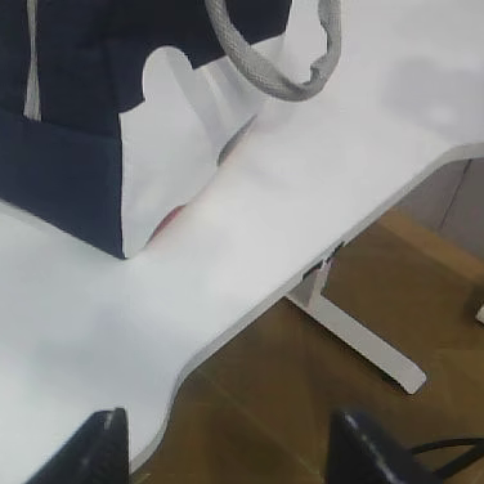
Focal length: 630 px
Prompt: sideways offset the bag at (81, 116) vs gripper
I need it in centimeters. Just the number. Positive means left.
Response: 8.3

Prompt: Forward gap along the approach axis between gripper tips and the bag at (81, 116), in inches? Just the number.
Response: 11.0

